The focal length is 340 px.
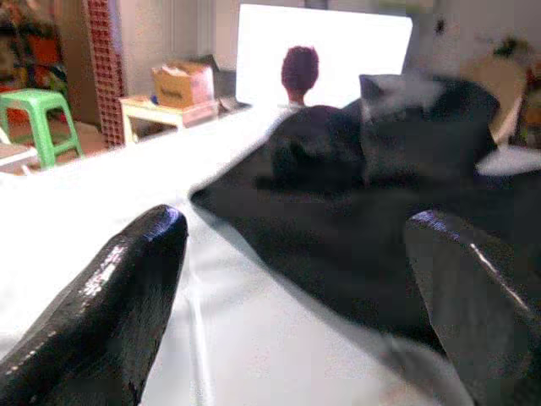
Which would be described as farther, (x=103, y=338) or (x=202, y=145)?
(x=202, y=145)

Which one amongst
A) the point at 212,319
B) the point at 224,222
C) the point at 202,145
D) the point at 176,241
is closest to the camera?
the point at 176,241

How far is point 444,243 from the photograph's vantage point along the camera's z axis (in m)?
0.082

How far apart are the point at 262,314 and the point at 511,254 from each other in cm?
13.0

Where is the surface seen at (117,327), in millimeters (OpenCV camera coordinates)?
(-27, 23, 61)

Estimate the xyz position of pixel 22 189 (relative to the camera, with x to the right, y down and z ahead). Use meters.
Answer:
(-0.210, -0.008, 0.292)

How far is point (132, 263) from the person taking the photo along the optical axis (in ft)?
0.220

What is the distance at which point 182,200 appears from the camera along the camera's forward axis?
0.301 m

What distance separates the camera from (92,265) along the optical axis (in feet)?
0.220

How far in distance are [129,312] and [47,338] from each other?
0.044ft

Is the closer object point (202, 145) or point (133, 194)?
point (133, 194)

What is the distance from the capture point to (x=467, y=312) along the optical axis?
74 mm

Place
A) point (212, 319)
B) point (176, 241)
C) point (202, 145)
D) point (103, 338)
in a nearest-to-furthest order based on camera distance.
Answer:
point (103, 338)
point (176, 241)
point (212, 319)
point (202, 145)

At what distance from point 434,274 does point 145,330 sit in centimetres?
7.0

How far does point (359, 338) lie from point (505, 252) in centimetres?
11.2

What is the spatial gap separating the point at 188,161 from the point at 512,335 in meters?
0.375

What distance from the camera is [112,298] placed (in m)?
0.061

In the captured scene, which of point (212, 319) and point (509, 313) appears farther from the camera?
point (212, 319)

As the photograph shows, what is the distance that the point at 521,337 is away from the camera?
0.061 metres

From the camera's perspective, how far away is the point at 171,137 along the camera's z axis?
0.489m

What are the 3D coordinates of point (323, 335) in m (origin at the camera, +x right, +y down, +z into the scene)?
(0.026, 0.066, 0.167)

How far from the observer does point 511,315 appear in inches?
2.44
